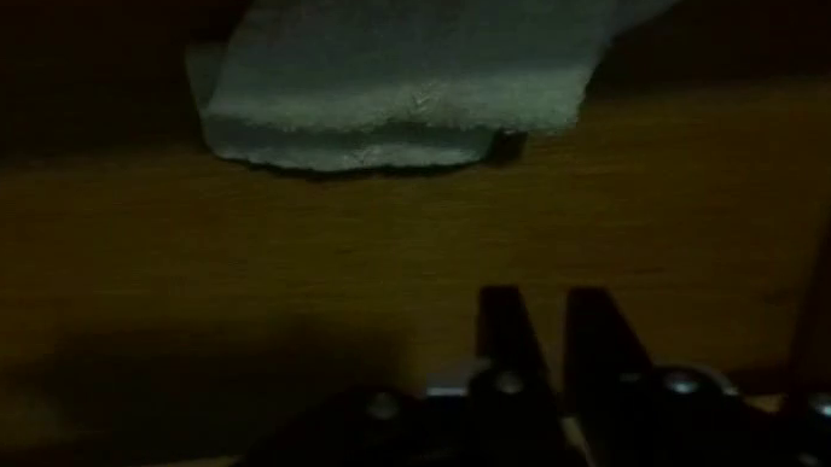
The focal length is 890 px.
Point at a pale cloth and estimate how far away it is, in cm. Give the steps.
Pixel: (418, 46)
Endpoints: (189, 77), (618, 35)
Size in pixels = sqrt((618 - 189)^2 + (77 - 35)^2) = 431 px
Real size: about 15.1 cm
Distance from the camera = focal length * real size / size in pixels = 890 * 15.1 / 431 = 31.2 cm
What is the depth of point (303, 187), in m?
0.372
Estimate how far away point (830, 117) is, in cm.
37.6
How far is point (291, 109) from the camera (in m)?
0.305
